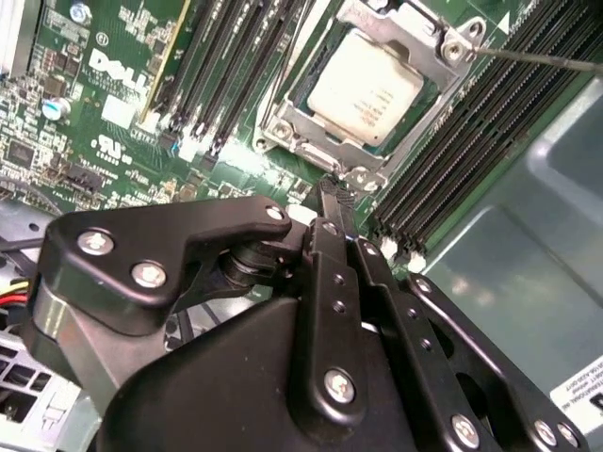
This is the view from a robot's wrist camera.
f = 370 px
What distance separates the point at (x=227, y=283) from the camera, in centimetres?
10.9 centimetres
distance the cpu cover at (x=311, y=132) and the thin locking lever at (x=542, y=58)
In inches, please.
3.7 inches
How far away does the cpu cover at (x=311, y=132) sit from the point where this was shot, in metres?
0.178 metres
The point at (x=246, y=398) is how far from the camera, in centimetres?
6.1 centimetres
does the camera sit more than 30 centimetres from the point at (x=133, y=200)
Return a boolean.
false
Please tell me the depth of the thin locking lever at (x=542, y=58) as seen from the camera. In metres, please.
0.127 metres
